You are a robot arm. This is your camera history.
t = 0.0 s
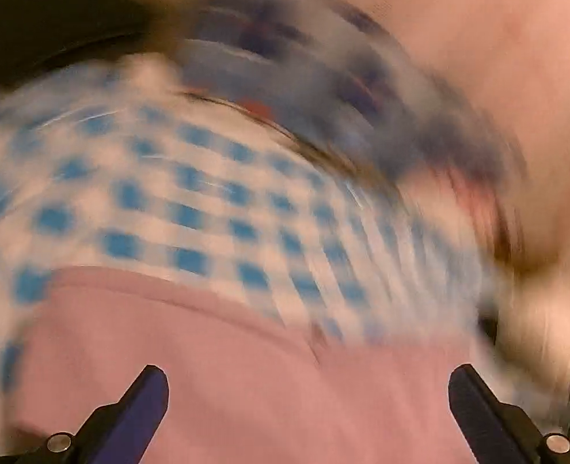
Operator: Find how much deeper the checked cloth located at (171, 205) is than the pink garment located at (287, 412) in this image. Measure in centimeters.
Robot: That's about 23.3 cm.
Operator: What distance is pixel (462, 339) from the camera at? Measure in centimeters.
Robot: Around 74.5 cm.
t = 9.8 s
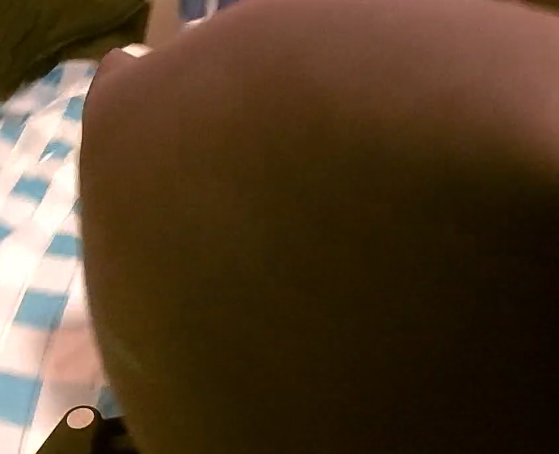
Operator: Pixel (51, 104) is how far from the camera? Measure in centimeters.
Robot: 63.2 cm from the camera.
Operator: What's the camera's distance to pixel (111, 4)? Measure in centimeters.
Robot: It's about 81.4 cm away.
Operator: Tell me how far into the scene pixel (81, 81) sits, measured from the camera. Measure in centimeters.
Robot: Approximately 70.3 cm.
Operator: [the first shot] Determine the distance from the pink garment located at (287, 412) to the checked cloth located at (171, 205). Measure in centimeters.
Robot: Somewhere around 39.7 cm.
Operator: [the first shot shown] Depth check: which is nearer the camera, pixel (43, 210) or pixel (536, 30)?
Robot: It's pixel (43, 210).
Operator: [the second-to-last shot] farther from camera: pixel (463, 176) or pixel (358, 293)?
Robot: That's pixel (463, 176).
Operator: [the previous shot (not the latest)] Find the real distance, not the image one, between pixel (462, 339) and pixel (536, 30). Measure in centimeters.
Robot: Best guess: 124.7 cm.
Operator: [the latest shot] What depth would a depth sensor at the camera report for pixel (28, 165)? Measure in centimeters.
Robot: Pixel (28, 165) sits about 52.4 cm away.
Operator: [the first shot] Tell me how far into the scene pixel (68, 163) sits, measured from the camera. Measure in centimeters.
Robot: 46.4 cm or so.
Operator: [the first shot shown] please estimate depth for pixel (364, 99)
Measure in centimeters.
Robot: 108.7 cm, roughly.
